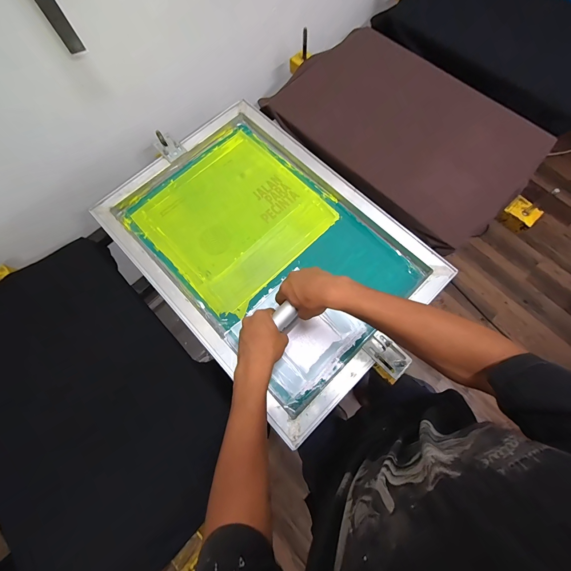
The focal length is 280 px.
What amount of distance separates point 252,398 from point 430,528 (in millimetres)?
208

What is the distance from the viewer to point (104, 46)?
59.2 centimetres

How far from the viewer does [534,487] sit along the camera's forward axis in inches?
6.98

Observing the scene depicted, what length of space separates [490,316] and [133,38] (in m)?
1.743

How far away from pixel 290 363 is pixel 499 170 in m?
0.660

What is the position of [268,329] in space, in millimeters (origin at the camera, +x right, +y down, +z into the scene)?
(-25, 63, 399)

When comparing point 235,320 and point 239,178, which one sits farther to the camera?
point 239,178

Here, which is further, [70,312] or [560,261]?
[560,261]

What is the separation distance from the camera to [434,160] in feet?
2.325

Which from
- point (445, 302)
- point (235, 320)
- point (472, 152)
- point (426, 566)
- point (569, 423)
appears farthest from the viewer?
point (445, 302)

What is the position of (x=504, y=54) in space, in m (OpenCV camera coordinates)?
(0.801, -0.846, 1.019)

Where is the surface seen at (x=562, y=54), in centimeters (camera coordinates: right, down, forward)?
(91.5, -76.4, 91.9)

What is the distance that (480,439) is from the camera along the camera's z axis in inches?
10.15

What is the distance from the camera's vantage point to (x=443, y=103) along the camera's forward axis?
690mm

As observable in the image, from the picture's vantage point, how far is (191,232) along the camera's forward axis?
2.094ft

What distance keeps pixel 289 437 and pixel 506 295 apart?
1493 mm

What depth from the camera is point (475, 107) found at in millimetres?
678

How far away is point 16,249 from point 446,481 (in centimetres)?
109.2

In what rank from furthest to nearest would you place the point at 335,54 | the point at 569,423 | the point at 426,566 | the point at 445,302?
the point at 445,302 → the point at 335,54 → the point at 569,423 → the point at 426,566

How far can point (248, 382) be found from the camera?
351 millimetres

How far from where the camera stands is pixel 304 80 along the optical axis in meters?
0.808

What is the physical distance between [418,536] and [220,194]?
659 mm

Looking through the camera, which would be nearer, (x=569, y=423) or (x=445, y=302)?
(x=569, y=423)
